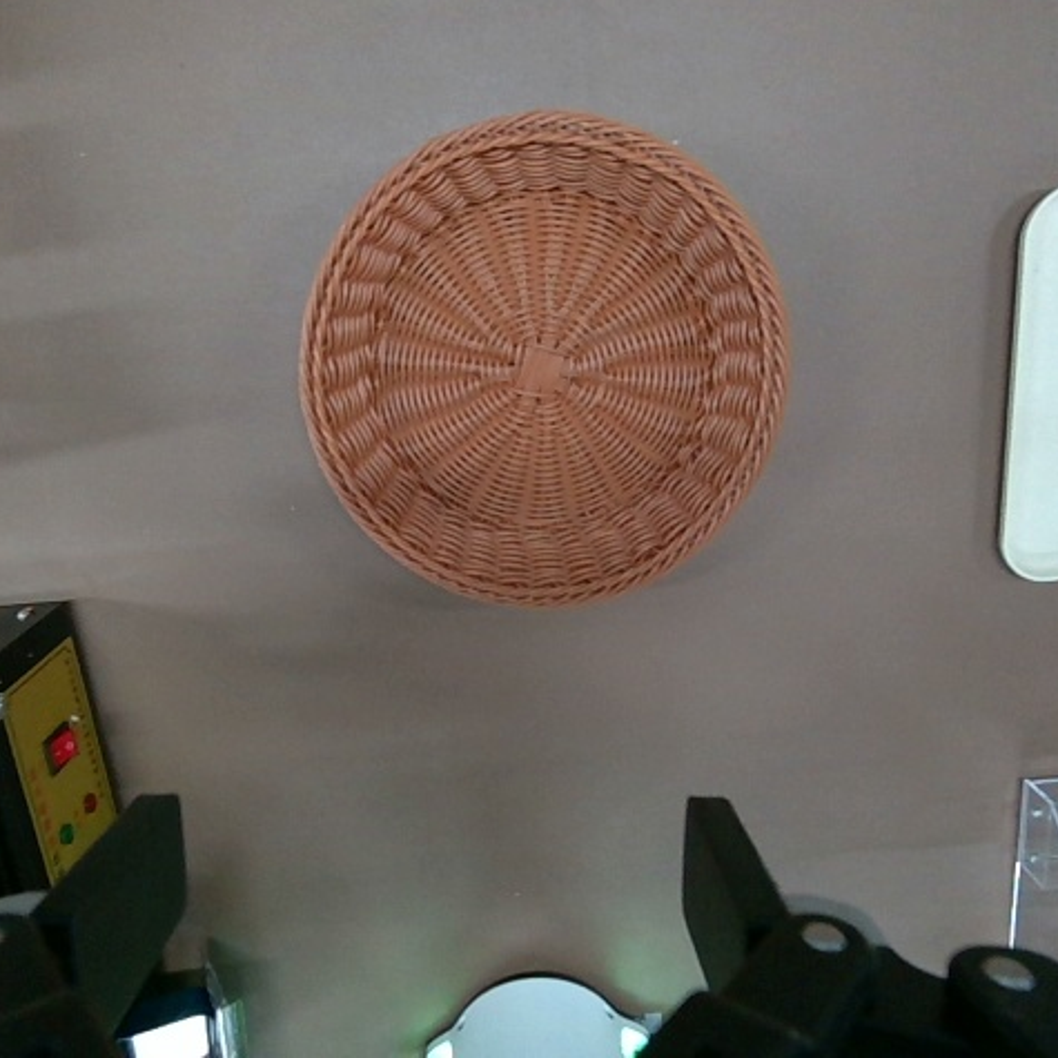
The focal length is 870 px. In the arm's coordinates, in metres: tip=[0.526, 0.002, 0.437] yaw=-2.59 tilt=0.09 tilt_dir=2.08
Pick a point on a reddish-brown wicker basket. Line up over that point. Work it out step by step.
Reddish-brown wicker basket: at (546, 346)
Spot straight below the gripper: (484, 450)
Error right in the picture ≈ 0.041 m
Error up in the picture ≈ 0.067 m
Picture right, in the arm's axes = (cos(yaw), sin(yaw)) = (cos(-2.59), sin(-2.59)) = (-0.852, -0.524)
Picture up, in the arm's axes = (-sin(yaw), cos(yaw)) = (0.524, -0.852)
Move = error right · picture right + error up · picture up = 0.041 · (-0.852, -0.524) + 0.067 · (0.524, -0.852) = (0.000, -0.079) m
Target = tip + move = (0.526, 0.002) + (0.000, -0.079) = (0.526, -0.077) m
Distance to move = √(0.000² + (-0.079)²) = 0.079 m
Lined up before moving (within 0.02 m)? 0.079 ≥ 0.02, so no
